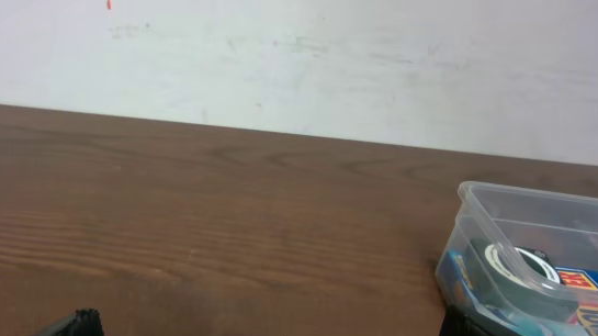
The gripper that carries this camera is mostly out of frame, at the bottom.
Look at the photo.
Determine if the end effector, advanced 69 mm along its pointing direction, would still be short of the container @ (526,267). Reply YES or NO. YES.
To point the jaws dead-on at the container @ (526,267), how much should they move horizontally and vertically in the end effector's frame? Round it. Go 7 in right and 3 in down.
